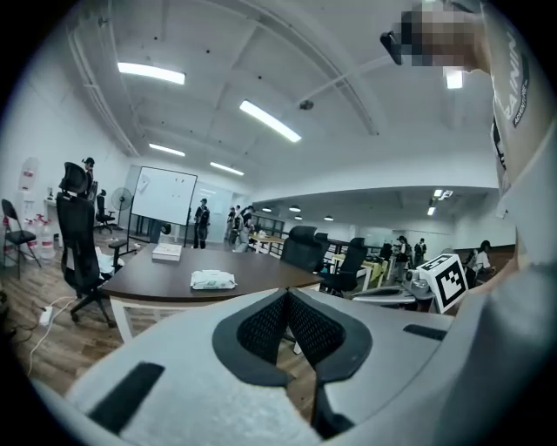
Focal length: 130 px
Q: Estimate the camera's range to the surface at 298,217.
A: Approximately 5.85 m
Q: The surface at 340,137 is how far from the camera?
A: Approximately 2.84 m
Q: Does the surface at 244,125 appear closer to the camera than the surface at 404,219 in this picture?
A: Yep
Q: Please report the distance between the lens and the surface at 325,164.
A: Approximately 3.20 m
Q: If you measured straight from the surface at 340,137 to the surface at 222,156 with a ruler, what would you get?
A: Approximately 4.48 m
